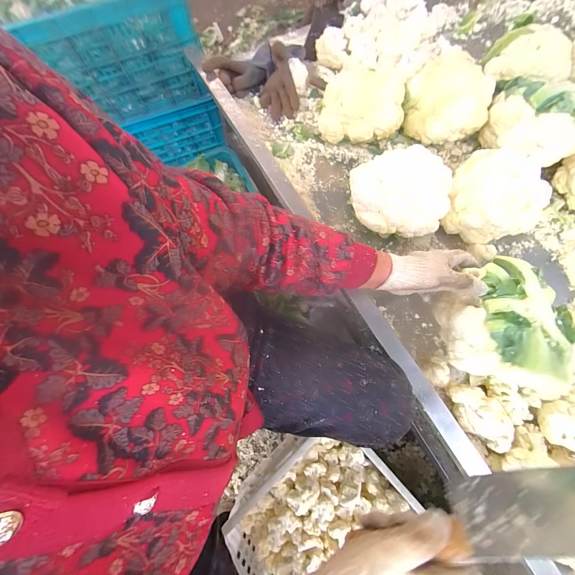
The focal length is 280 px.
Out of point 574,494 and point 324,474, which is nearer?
point 574,494

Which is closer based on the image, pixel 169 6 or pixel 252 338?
pixel 252 338

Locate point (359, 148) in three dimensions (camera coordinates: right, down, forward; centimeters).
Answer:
(17.0, -32.8, 65.3)

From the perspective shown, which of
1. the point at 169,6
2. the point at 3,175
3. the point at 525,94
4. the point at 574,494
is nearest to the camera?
the point at 3,175

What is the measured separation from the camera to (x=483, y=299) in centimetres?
40.0

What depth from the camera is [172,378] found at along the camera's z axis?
0.194m

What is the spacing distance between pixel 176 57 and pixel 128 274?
0.847 metres

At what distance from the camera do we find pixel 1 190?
11.3 cm

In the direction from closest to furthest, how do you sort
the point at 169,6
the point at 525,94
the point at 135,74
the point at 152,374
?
the point at 152,374
the point at 525,94
the point at 169,6
the point at 135,74

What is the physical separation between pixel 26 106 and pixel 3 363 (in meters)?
0.113

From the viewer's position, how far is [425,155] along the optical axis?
47.0 cm

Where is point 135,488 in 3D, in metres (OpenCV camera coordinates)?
(-0.094, 0.125, 0.172)

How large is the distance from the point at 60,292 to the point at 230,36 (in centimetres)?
162.8

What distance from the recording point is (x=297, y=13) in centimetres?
132.4

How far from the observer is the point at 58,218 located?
0.127m

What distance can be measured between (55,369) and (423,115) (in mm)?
729

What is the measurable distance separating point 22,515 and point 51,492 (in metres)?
0.011

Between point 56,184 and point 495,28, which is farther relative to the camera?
point 495,28

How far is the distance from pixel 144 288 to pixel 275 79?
70.2 centimetres

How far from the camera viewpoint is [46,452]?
141mm

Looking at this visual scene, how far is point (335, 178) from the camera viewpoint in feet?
2.075

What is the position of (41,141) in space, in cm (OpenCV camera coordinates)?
(-10.6, -6.3, 12.0)

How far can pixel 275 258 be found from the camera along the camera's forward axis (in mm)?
357
